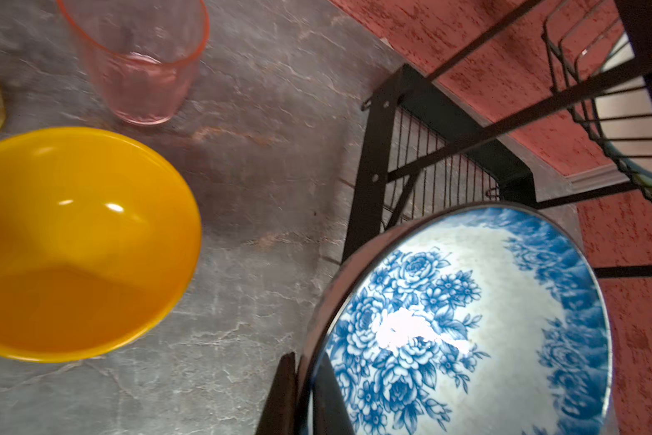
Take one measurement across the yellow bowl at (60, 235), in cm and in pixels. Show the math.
Physical size ≈ 10.5 cm
Edges: (58, 128), (58, 361)
Size in the image = 361 - 128 = 233 px
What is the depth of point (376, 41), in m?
0.440
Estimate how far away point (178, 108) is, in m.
0.263
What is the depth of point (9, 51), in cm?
21.2
